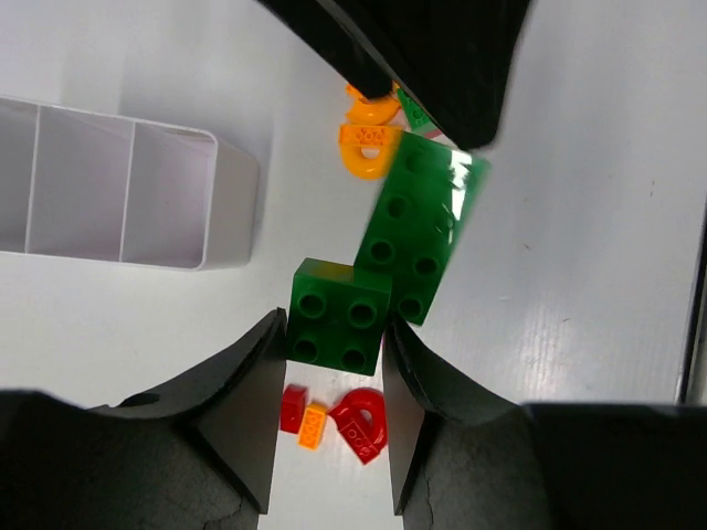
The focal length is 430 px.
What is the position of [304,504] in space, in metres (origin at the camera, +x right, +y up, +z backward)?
(-0.039, -0.194, -0.352)

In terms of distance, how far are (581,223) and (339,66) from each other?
212mm

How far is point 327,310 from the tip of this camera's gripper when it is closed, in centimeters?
1.4

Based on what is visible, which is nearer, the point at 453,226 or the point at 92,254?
the point at 453,226

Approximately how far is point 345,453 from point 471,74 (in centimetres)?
30.5

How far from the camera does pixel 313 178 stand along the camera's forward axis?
0.34 metres

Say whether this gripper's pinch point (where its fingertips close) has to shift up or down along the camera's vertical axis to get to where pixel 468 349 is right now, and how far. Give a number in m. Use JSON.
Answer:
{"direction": "down", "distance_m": 0.043}

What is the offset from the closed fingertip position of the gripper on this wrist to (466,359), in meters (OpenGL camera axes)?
(0.092, -0.051, -0.173)

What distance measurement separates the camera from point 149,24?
1.223 ft

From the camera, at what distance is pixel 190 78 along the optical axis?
1.200ft

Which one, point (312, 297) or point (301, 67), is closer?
point (312, 297)

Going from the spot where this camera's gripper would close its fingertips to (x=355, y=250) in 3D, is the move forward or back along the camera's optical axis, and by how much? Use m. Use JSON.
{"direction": "forward", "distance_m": 0.189}

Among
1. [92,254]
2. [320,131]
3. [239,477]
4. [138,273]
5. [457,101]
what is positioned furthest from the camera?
[138,273]

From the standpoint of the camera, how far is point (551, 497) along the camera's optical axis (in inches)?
1.15

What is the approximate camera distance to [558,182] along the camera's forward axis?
30.6 centimetres

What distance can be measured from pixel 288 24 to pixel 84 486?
180 mm

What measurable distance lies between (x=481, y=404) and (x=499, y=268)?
10.25 inches

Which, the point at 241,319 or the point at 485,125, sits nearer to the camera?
the point at 485,125

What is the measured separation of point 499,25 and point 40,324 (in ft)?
1.50

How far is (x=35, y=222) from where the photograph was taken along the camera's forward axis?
0.27m

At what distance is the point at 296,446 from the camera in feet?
1.15

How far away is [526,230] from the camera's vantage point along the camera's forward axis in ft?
1.02

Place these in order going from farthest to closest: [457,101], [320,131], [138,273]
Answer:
[138,273]
[320,131]
[457,101]

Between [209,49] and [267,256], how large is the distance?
18.3 centimetres

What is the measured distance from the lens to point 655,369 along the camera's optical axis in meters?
0.30

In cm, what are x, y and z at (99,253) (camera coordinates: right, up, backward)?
(-18.6, 1.1, -31.6)

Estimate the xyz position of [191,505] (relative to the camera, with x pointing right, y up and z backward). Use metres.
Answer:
(-0.024, -0.036, -0.065)
